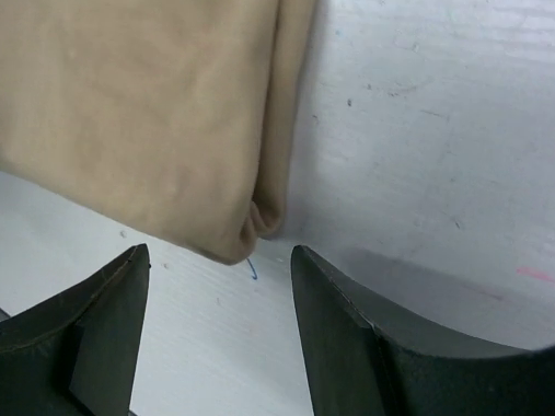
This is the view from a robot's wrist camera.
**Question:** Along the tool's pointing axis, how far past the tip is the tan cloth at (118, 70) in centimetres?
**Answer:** 7.5 cm

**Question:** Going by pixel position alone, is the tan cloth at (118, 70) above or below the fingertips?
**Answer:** above

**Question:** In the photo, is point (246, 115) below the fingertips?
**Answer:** no

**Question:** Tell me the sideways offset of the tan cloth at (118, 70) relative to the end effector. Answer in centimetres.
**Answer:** 4.2 cm left

